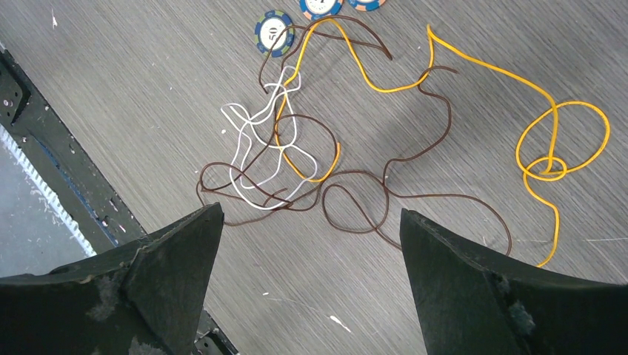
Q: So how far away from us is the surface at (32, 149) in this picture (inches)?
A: 18.2 inches.
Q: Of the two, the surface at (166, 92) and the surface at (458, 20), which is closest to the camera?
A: The surface at (458, 20).
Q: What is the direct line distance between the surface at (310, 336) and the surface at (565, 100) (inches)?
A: 12.6 inches.
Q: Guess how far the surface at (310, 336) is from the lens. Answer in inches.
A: 13.9 inches.
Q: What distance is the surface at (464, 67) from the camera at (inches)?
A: 9.5 inches.
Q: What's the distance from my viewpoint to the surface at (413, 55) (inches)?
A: 10.0 inches.
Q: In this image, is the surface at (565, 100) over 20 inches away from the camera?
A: No.
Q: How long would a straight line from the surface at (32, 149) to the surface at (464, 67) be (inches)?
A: 22.6 inches.
